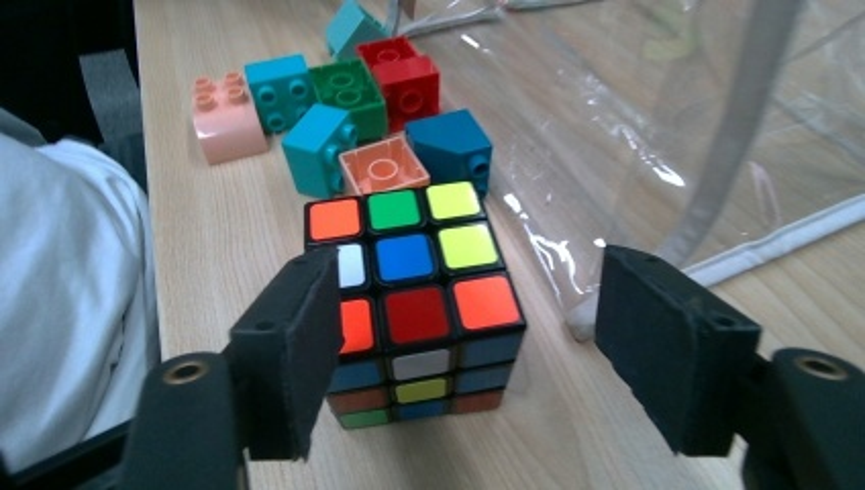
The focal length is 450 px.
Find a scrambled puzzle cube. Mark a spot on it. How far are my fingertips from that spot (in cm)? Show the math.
Where the fingertips would meet: at (466, 271), depth ≈ 11.2 cm
Scrambled puzzle cube: at (433, 321), depth ≈ 11.7 cm
Ahead = object depth − fingertip depth = 11.7 − 11.2 = 0.5 cm
Right of the fingertips ≈ -0.8 cm
Down from the fingertips ≈ 1.4 cm
Distance = √(ahead² + right² + down²) = √(0.5² + (-0.8)² + 1.4²) = 1.7 cm
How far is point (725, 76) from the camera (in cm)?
28.3
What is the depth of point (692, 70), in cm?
28.6
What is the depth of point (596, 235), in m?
0.203
